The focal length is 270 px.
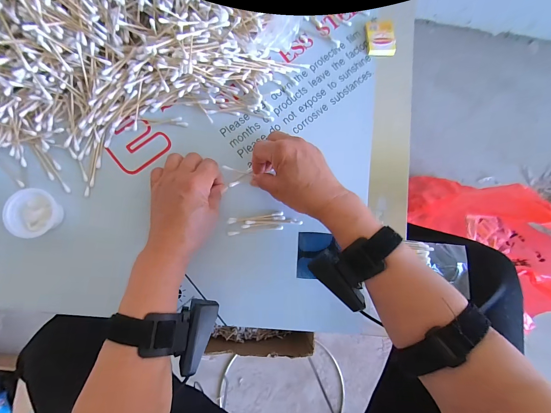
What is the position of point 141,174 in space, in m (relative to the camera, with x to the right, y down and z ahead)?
(-0.172, -0.041, 0.343)

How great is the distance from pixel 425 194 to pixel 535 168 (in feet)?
1.590

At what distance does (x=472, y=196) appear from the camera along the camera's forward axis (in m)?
0.579

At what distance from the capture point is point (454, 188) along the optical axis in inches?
29.26

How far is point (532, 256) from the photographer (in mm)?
676

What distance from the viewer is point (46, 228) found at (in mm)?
304

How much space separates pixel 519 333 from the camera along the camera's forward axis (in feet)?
1.054

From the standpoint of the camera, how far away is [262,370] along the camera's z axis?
2.489ft

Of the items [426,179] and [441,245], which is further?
[426,179]

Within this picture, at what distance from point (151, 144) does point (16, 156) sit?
15.4cm

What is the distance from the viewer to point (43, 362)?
1.008 feet

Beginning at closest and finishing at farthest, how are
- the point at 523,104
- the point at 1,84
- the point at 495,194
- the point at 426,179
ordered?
the point at 1,84 → the point at 495,194 → the point at 426,179 → the point at 523,104

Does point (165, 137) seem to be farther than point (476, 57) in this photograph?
No

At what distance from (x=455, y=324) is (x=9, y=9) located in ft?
1.689

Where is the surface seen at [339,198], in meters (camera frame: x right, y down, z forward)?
(0.065, -0.008, 0.273)

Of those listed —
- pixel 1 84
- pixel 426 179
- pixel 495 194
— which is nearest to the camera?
pixel 1 84

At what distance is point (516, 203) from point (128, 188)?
675 millimetres

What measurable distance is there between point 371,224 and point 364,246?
2.2 centimetres

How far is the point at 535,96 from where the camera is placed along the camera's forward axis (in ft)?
3.061

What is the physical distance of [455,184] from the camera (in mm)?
781

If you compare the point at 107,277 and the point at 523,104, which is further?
the point at 523,104

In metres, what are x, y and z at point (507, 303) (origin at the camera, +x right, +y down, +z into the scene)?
(0.279, 0.117, 0.322)

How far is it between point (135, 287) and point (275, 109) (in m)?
0.274
